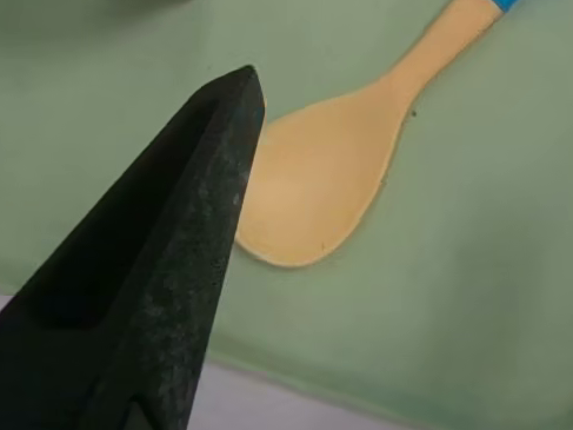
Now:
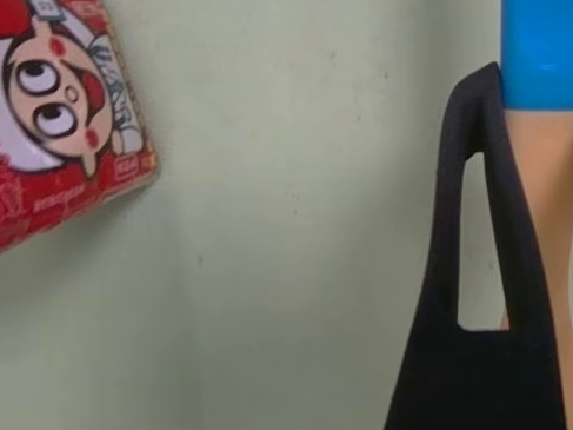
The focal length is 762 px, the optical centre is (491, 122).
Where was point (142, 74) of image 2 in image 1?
out of view
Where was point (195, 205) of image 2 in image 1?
[224, 23]
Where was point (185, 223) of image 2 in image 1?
[210, 34]
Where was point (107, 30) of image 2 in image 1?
out of view
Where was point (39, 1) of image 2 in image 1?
out of view
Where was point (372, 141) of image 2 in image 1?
[378, 23]
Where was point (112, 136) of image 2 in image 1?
out of view
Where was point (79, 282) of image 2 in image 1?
[107, 50]
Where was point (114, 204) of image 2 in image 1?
out of view
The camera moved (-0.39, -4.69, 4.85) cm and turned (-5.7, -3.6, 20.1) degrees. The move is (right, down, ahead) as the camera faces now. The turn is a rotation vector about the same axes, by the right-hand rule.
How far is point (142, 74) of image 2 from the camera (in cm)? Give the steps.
Same point in image 1: out of view, so can't triangulate
Estimated depth ~ 18.8 cm
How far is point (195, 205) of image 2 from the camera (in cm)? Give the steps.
Same point in image 1: (224, 23)
Lens distortion: small
Corrected for the turn = (224, 23) rotated by (5.7, 3.6, -20.1) degrees = (243, 39)
Shift in y = 39 - 205 = -166 px
Pixels from centre = 39 - 122 = -83 px
Depth = (focal length * move down - pixels from centre * move ahead) / shift = (762 * (-4.69) - (-83) * 4.85) / (-166) = (-3573.78 - (-402.55)) / (-166) = -3171.23 / (-166) = 19.1 cm
